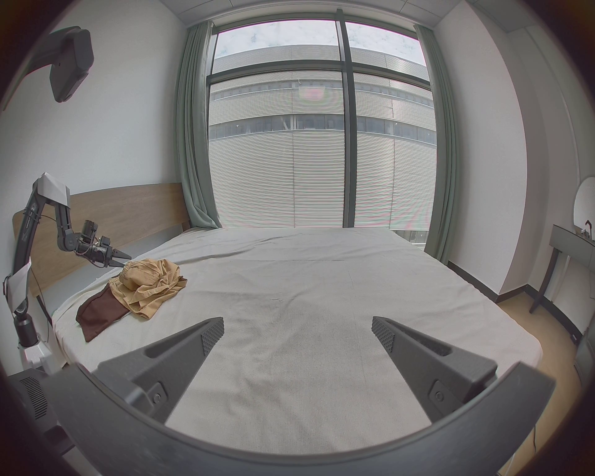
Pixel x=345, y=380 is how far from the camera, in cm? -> 25.2 cm.
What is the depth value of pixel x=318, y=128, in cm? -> 131.7 cm.
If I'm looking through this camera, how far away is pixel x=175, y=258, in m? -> 0.809 m.
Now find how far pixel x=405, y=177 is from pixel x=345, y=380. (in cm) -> 165.6 cm.
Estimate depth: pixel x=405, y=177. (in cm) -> 130.7 cm.
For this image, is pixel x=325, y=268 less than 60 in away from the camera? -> Yes.
